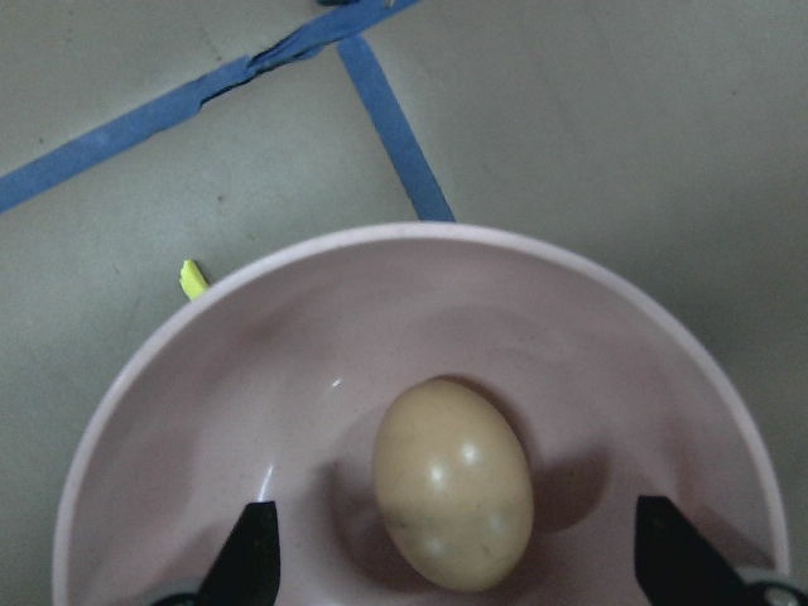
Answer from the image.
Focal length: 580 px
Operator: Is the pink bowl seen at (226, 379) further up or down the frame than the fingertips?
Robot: up
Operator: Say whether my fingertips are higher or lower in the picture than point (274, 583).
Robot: higher
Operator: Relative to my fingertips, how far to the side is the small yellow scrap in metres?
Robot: left by 0.080
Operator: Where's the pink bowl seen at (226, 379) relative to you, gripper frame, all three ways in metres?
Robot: left by 0.060, up by 0.038 and back by 0.002
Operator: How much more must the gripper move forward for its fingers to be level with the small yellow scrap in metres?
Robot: 0.029
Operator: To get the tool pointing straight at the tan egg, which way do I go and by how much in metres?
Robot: left by 0.001 and up by 0.011
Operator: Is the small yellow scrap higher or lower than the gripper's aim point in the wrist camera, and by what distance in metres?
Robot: up by 0.063
